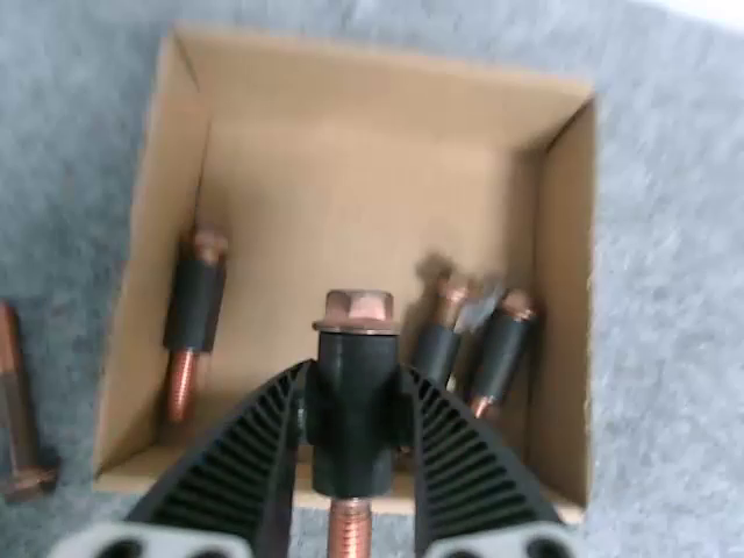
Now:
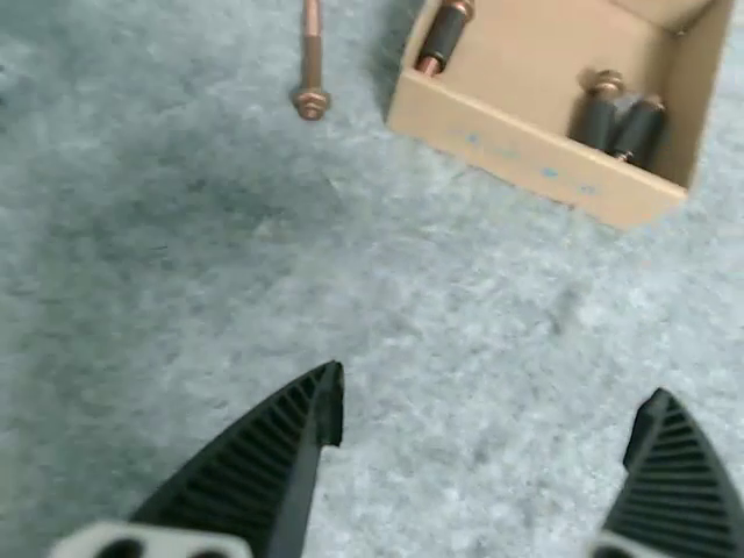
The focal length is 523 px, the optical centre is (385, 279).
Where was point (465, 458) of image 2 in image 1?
out of view
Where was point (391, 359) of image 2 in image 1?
out of view
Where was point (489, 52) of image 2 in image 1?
[280, 285]
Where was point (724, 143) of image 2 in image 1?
[639, 293]
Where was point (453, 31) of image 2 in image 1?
[207, 299]
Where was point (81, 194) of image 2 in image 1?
out of view
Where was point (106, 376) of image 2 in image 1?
out of view
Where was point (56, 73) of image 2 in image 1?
out of view
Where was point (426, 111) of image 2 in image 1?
hidden
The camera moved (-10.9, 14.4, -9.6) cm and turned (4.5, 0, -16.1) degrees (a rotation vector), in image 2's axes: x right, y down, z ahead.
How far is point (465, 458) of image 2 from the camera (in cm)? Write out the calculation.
In image 1: out of view, so can't triangulate
Depth ≈ 26.0 cm
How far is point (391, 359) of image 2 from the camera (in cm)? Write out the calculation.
In image 1: out of view, so can't triangulate
Depth ≈ 26.5 cm
